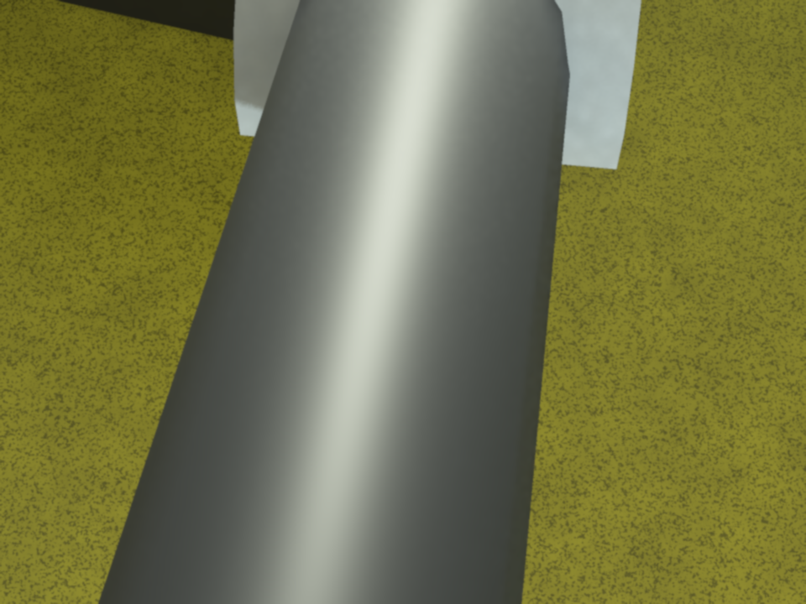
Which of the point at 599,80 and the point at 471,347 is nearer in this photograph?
the point at 471,347

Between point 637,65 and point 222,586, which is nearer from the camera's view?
point 222,586

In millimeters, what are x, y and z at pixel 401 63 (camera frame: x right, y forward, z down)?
(0, 375, -42)

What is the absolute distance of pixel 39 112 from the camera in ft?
6.60

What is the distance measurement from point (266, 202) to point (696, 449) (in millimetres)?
1501

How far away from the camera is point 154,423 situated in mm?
1817

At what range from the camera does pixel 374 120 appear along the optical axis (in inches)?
14.07

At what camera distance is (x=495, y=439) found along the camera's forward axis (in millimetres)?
306

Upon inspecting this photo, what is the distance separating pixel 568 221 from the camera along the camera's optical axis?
6.405 ft

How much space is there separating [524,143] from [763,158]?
1.66 metres

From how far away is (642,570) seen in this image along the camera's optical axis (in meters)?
1.75

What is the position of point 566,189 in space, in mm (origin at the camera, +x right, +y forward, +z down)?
(153, 1974, -106)

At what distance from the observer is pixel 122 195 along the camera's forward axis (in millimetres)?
1958

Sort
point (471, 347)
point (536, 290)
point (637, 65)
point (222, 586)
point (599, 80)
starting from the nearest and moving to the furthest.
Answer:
1. point (222, 586)
2. point (471, 347)
3. point (536, 290)
4. point (599, 80)
5. point (637, 65)

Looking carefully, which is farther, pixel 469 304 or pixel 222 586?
pixel 469 304

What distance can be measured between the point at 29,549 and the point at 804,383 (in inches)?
26.94

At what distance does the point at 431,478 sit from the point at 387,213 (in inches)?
2.39

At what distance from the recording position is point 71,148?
198.8 centimetres

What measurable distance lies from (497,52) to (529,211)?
42 millimetres

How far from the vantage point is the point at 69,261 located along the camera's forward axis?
6.277ft

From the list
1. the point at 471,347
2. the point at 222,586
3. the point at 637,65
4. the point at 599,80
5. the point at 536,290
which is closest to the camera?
the point at 222,586

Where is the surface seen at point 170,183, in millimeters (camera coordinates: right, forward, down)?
(-217, 1967, -111)

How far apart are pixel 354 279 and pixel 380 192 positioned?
26 mm
